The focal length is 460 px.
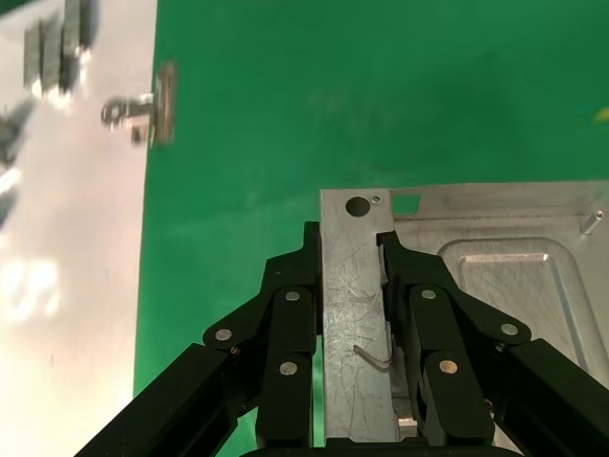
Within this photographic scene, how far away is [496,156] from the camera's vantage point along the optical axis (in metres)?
0.264

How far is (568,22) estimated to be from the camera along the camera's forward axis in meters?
0.272

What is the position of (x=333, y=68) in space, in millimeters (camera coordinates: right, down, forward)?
(21, -114, 322)

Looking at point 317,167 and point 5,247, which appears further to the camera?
point 5,247

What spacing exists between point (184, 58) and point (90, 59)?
444 mm

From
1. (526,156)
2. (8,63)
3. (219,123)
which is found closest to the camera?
(526,156)

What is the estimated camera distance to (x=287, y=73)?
1.100 feet

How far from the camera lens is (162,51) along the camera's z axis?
1.289ft

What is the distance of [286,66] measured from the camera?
338 mm

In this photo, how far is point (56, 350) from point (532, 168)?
562 millimetres

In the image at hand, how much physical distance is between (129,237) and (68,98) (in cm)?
29.8

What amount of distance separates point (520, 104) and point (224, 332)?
238 millimetres

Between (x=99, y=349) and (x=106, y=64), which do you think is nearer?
(x=99, y=349)

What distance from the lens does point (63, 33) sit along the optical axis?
0.756 meters

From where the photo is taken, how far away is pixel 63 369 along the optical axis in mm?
550

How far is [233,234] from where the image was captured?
309 mm

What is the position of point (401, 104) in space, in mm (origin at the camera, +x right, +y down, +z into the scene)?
(64, -81, 296)

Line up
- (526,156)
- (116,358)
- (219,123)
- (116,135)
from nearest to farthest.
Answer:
(526,156) < (219,123) < (116,358) < (116,135)

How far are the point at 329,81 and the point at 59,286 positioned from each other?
1.542ft

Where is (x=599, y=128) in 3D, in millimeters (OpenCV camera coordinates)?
(166, -56, 248)

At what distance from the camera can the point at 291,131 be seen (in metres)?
0.319

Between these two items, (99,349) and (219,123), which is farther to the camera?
(99,349)

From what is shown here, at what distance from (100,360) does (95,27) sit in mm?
540
